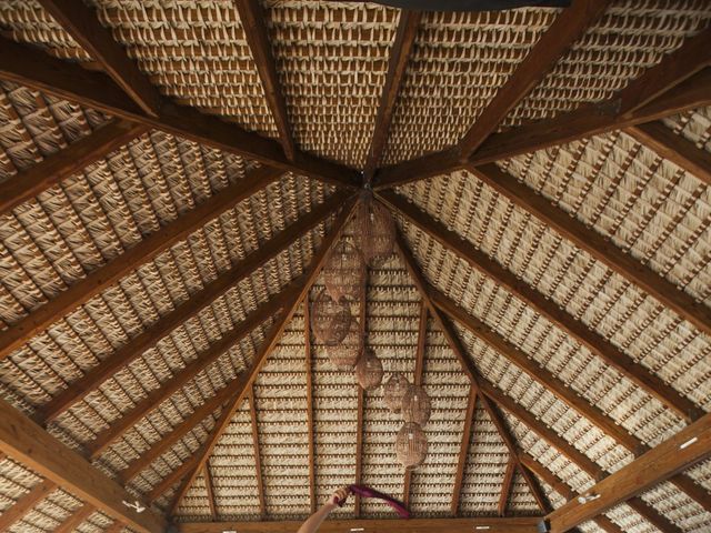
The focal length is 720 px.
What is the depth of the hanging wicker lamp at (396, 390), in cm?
533.6
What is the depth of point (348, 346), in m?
5.027
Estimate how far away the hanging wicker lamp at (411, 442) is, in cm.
517.6
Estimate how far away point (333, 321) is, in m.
4.875
